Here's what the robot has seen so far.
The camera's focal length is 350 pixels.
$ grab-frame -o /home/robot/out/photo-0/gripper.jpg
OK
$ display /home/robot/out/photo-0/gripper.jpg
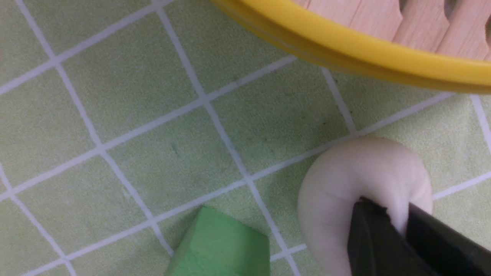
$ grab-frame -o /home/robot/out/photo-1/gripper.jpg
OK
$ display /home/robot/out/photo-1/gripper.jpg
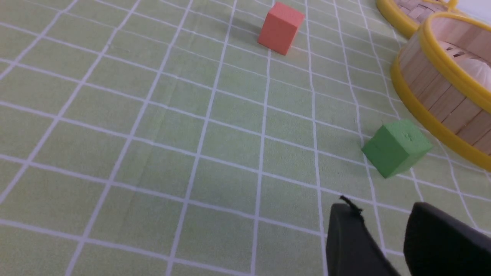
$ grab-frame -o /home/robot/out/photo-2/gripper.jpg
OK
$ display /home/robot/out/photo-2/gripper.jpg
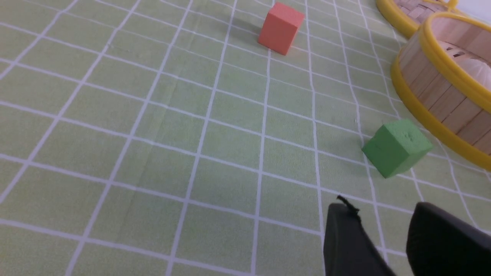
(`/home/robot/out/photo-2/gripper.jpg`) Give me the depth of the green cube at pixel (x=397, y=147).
28 centimetres
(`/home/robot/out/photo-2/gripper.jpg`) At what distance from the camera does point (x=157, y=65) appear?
30 centimetres
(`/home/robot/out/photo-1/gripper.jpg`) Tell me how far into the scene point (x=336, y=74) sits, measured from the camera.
39 centimetres
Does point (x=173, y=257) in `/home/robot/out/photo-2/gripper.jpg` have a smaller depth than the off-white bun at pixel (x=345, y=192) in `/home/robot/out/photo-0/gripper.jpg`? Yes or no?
no
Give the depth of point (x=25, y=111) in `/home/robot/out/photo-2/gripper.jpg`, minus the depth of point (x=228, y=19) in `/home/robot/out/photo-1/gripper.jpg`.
-16 centimetres
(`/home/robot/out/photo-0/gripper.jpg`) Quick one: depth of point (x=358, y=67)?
8 centimetres
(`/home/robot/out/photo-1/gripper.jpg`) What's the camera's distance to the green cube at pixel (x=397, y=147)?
28 centimetres
